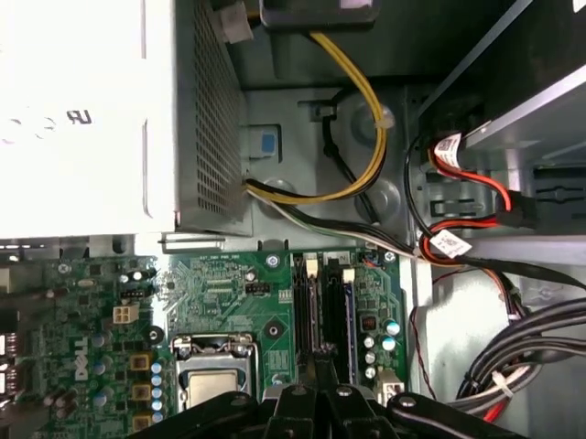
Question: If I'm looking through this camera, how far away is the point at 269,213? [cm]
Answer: 24.0 centimetres.

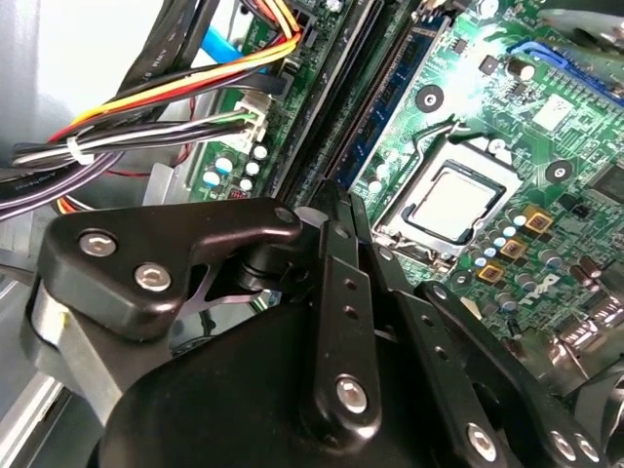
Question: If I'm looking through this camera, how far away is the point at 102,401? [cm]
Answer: 6.5 centimetres.

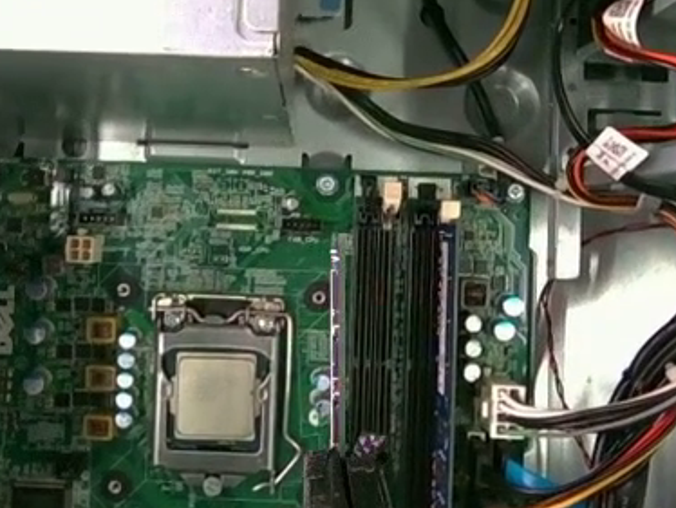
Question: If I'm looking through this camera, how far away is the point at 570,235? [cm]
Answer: 28.7 centimetres.

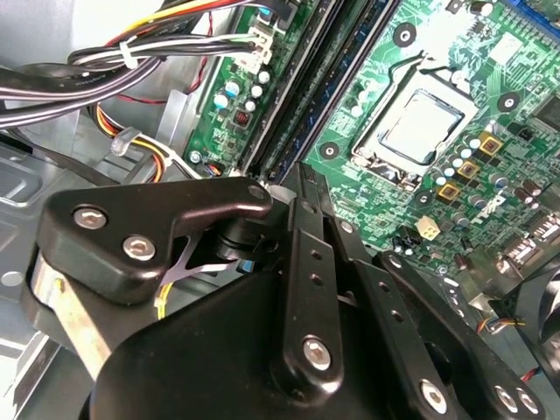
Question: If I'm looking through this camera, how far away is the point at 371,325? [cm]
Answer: 8.3 centimetres.

